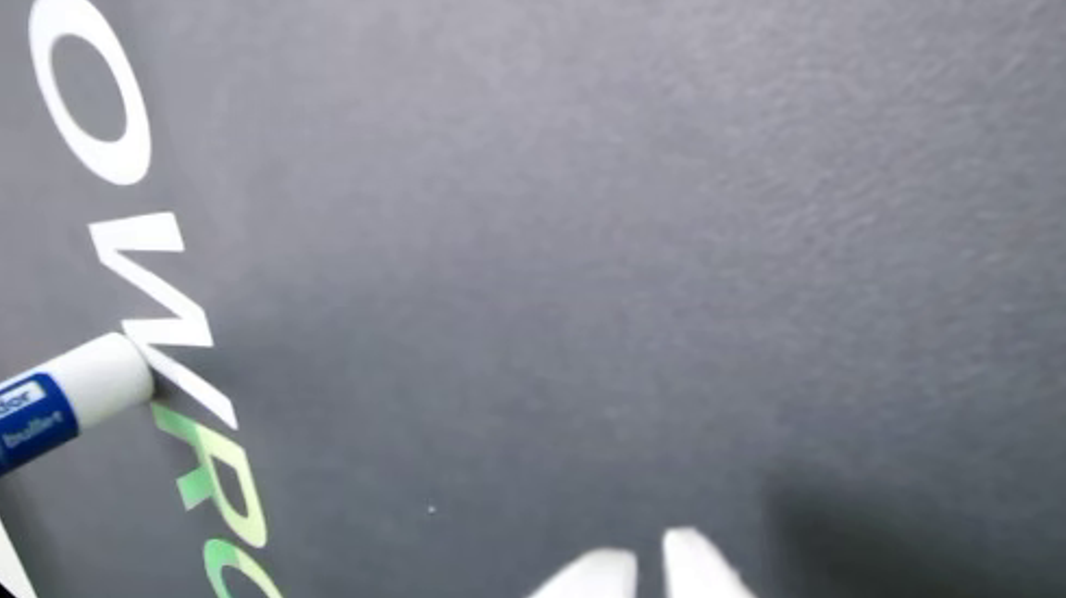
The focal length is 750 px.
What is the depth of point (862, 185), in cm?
7.3
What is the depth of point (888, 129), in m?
0.070
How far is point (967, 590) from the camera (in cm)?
8.3
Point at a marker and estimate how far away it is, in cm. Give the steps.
Location: (1, 429)
Edges: (8, 381), (44, 451)
Apparent size = sqrt((44 - 8)^2 + (451 - 381)^2) = 79 px
True size ≈ 1.6 cm
Distance from the camera = focal length * true size / apparent size = 750 * 1.6 / 79 = 15.2 cm
